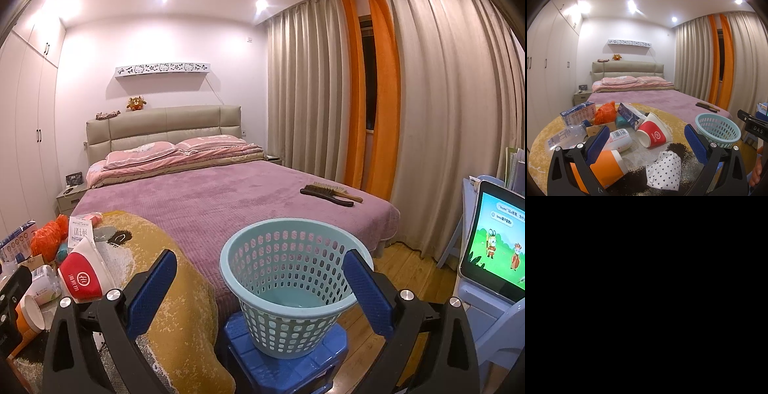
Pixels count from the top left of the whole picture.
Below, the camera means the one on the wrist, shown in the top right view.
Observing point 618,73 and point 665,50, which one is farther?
point 665,50

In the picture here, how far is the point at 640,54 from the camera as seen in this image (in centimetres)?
230.7

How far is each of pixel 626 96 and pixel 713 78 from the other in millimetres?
1785

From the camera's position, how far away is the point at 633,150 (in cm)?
20.8

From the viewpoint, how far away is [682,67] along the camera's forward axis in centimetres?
238.4

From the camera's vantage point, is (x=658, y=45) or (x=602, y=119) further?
(x=658, y=45)

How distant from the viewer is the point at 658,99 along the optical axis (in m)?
1.268

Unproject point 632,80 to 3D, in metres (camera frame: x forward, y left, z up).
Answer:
(1.742, 0.291, 0.375)

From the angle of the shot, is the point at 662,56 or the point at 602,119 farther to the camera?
the point at 662,56

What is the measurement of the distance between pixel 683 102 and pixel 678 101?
0.063 meters

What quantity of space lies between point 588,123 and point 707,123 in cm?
58.5

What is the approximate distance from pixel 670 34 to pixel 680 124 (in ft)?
10.312

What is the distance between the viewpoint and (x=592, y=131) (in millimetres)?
195

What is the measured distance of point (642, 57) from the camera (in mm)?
2360

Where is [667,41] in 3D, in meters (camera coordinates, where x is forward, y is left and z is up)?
(2.471, -0.626, 1.836)

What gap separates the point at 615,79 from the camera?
1665mm

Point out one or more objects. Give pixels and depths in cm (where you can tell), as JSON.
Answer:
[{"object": "orange-and-white cup", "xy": [608, 167], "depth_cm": 10.6}, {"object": "white bottle", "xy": [620, 140], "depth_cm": 18.4}, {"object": "orange bag", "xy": [605, 113], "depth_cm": 25.7}, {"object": "clear bottle", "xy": [565, 137]}, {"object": "yellow blanket", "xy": [540, 136]}, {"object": "red-and-white bowl", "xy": [653, 133], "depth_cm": 22.0}]

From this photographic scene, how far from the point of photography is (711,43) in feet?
4.543
